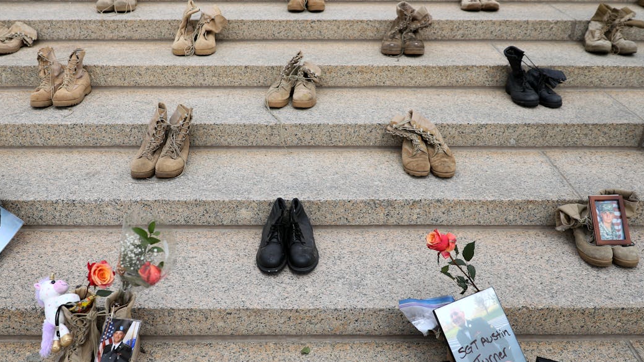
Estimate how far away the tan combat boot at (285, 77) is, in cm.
335.4
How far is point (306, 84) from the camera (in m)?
3.350
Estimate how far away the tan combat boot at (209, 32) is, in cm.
378.5
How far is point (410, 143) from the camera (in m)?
2.963
